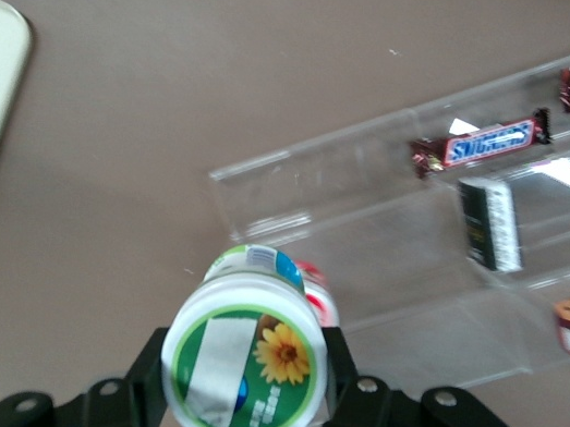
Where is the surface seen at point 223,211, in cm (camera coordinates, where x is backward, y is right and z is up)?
(-49.4, -7.2, 0.2)

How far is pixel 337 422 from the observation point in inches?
3.54

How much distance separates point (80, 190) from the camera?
0.495 metres

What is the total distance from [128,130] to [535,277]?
43.9cm

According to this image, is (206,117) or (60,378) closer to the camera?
(206,117)

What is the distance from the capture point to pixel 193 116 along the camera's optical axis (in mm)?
480

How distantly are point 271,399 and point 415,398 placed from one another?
27.6cm

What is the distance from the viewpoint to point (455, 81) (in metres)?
0.466

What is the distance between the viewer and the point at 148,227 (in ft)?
1.639

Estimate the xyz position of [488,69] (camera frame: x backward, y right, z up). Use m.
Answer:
(-0.464, 0.227, 0.161)

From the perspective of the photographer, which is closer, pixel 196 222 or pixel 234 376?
pixel 234 376

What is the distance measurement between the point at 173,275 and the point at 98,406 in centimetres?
41.9

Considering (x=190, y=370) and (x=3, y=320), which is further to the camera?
(x=3, y=320)

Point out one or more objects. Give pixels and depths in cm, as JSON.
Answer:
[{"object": "green gum", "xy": [246, 368], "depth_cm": 13.2}]

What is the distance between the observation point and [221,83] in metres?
0.474

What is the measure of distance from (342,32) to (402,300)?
1.028 feet

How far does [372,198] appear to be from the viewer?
1.596ft

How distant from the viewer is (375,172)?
48.3 cm
